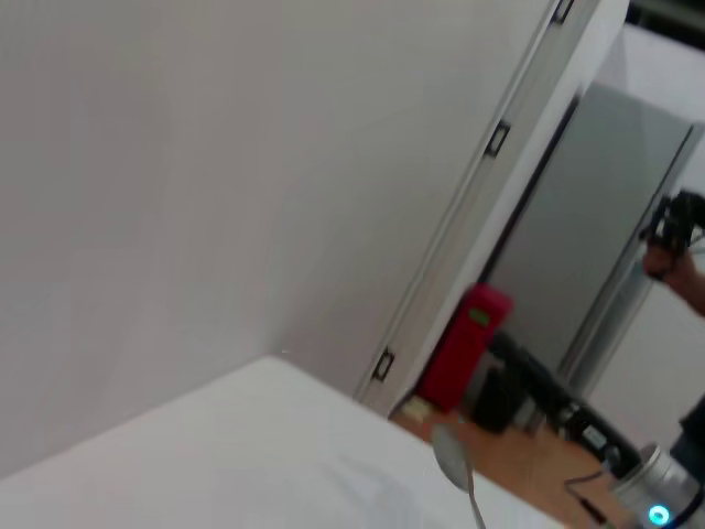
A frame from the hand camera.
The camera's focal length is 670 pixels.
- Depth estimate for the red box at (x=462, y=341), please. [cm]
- 243.3 cm
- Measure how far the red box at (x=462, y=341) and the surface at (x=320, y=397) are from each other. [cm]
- 165.7 cm
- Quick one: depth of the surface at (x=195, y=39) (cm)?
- 41.9 cm
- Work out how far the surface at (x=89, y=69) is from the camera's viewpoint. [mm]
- 345 mm
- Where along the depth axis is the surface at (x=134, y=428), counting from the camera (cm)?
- 61.2 cm
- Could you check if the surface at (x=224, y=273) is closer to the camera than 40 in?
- Yes
